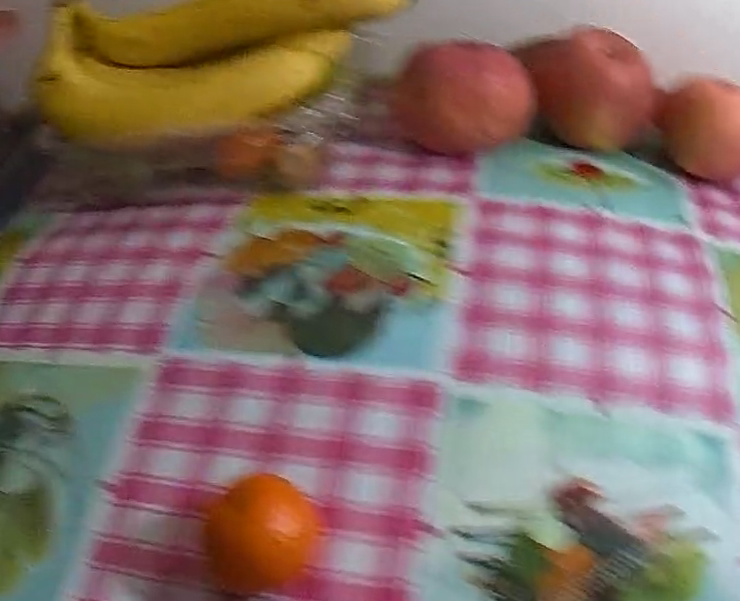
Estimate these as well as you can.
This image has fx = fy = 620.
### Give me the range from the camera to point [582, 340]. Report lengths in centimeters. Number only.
25.1

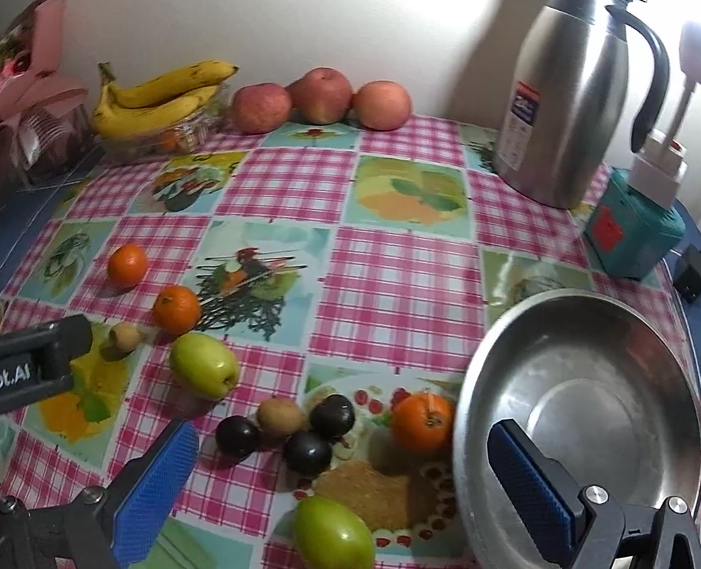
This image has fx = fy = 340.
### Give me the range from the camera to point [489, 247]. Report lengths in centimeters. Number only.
28.8

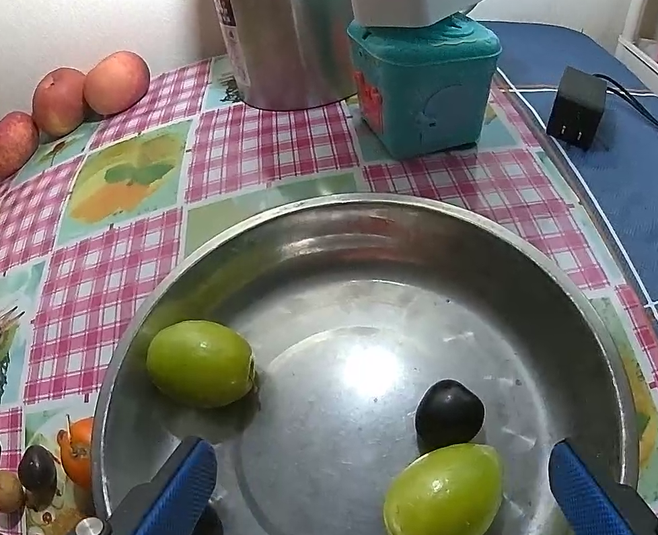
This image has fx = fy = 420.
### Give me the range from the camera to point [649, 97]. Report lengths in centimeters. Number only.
31.3

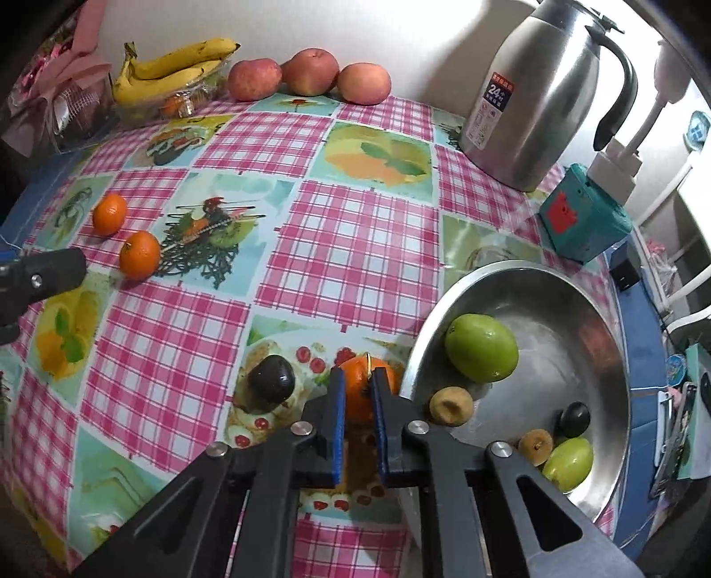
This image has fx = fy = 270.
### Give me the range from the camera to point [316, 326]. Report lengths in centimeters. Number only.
17.0

